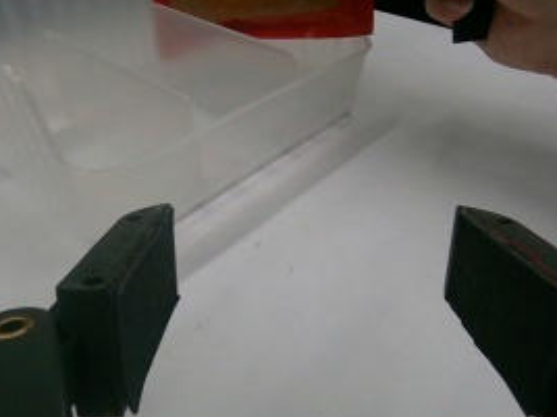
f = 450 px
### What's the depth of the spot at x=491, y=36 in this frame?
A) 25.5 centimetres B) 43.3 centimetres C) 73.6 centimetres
A

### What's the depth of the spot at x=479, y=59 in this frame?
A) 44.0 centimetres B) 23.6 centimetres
A

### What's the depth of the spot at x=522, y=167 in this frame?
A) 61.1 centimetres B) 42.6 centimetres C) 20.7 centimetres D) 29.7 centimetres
D

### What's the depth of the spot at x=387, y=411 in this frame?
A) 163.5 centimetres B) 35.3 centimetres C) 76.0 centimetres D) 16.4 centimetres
D

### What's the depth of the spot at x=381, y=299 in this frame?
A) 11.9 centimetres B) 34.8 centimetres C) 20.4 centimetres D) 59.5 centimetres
C

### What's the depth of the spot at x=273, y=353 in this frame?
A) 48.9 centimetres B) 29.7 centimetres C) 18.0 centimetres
C

